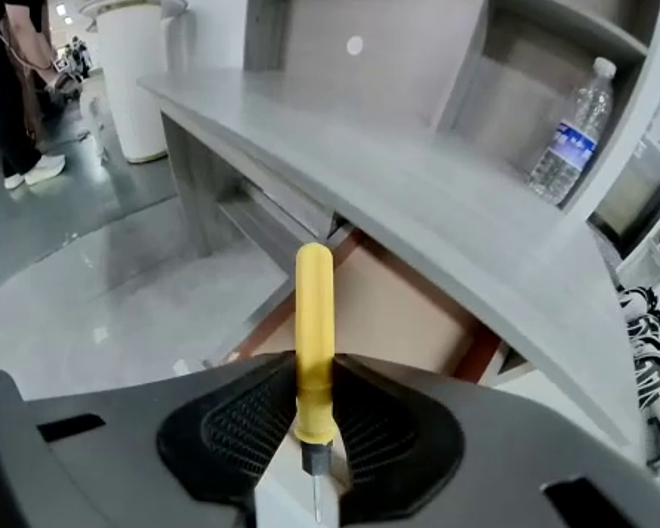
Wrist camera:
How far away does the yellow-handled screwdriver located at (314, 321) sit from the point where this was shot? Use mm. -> 105 mm
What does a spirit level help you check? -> Whether a surface is level or plumb
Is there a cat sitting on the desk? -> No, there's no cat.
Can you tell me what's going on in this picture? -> A gripper holds a yellow-handled screwdriver in front of a grey desk with an open drawer, with a plastic bottle standing on the desk.
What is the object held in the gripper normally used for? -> Turning screws
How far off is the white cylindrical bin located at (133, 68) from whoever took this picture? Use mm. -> 512 mm
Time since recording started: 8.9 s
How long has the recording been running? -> 8.9 seconds
